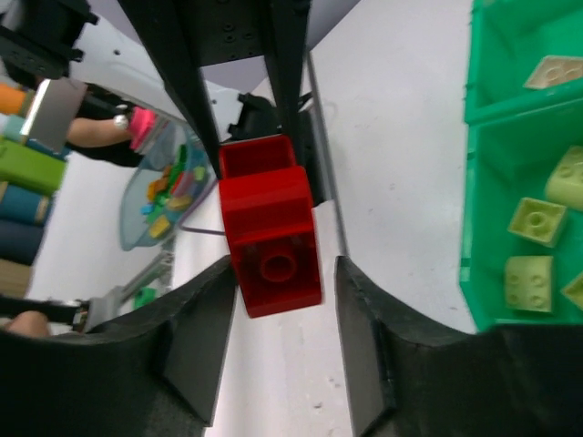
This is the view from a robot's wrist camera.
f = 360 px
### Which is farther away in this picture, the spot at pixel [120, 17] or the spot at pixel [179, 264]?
the spot at pixel [179, 264]

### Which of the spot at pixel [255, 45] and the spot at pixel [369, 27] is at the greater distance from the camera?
the spot at pixel [369, 27]

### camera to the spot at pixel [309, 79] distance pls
666 mm

